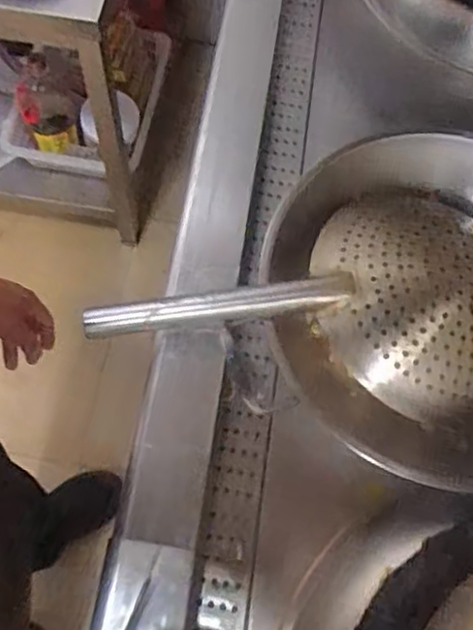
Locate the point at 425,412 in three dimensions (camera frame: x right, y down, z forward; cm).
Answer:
(18.1, 9.1, 65.2)

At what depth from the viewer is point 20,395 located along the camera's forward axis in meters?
1.503

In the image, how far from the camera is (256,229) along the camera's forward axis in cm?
82.1

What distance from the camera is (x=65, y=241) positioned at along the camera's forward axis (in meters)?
1.684

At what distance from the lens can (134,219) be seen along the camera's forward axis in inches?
63.44

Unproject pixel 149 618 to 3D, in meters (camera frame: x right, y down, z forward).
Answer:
(-0.077, 0.265, 0.613)

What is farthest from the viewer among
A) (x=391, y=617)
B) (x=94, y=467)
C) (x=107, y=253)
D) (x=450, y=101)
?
(x=107, y=253)

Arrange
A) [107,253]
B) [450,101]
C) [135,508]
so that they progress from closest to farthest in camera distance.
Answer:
[135,508]
[450,101]
[107,253]

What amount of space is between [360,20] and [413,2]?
0.274 feet

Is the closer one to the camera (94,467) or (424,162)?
(424,162)

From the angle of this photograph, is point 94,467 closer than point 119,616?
No

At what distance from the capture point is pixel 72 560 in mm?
1358

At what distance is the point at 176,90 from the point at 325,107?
1.990 feet

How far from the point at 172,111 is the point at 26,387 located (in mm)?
710

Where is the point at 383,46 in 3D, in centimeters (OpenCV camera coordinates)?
(22.2, -40.8, 97.0)

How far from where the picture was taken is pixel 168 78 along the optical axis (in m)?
1.509

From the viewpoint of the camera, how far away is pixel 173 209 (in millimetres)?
1628

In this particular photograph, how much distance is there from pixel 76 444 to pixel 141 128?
2.393 ft

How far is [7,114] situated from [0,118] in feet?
0.069

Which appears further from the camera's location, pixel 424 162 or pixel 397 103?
pixel 397 103

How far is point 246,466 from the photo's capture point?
717 millimetres

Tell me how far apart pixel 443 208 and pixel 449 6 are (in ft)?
1.222

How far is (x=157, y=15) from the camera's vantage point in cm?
155.0
